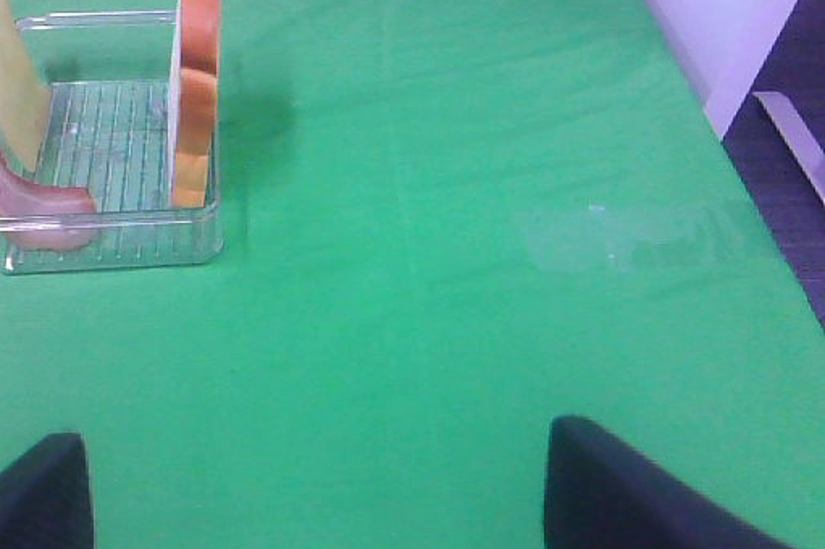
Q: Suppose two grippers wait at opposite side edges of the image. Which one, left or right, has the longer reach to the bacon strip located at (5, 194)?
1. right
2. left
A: 1
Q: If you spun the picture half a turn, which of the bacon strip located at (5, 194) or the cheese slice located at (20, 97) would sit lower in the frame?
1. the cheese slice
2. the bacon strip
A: 1
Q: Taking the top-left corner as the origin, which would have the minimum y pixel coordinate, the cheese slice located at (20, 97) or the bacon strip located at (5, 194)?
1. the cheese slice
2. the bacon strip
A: 1
